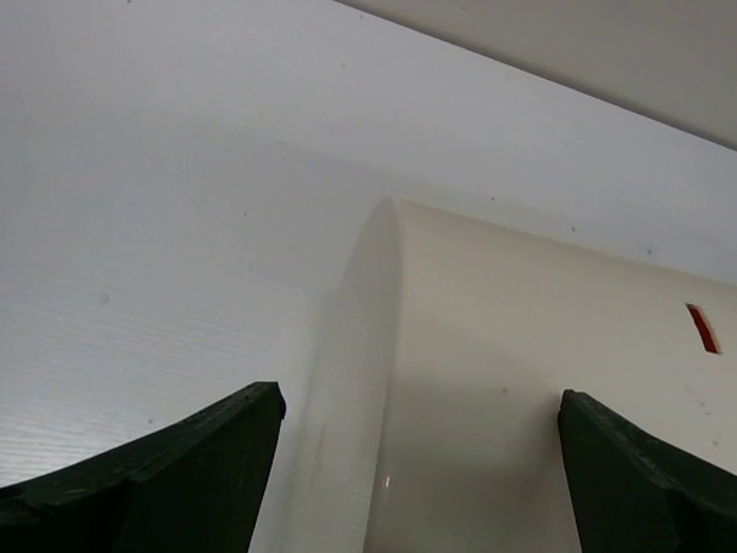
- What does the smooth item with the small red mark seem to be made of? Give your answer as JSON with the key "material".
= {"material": "plastic"}
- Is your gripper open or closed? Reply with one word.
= Open
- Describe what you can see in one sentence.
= Two black gripper fingers are spread apart over a glossy cream object with rounded edges and a small red mark, which rests on a speckled white surface.
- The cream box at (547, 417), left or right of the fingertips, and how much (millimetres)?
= right 36
